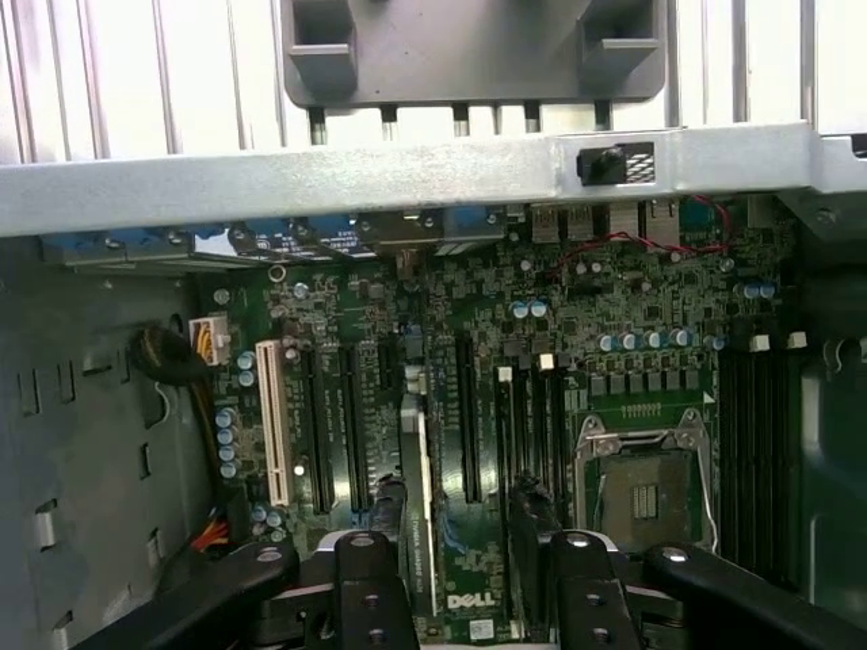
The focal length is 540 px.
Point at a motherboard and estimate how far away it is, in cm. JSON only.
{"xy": [539, 362], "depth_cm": 27.2}
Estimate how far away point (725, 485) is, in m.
0.294
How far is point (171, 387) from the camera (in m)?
0.241
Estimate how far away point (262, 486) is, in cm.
28.4
